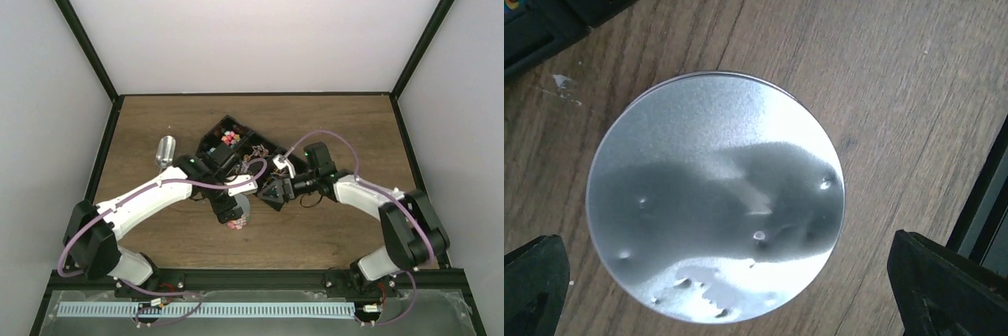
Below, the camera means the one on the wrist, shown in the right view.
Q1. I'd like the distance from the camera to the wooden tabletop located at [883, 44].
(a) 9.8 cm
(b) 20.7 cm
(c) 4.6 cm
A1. (b) 20.7 cm

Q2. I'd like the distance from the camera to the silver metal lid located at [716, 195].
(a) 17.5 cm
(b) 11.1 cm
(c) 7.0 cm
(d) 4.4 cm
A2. (b) 11.1 cm

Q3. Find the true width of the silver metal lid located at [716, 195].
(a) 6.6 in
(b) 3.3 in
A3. (b) 3.3 in

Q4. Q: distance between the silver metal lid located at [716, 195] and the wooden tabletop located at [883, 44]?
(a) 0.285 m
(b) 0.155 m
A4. (b) 0.155 m

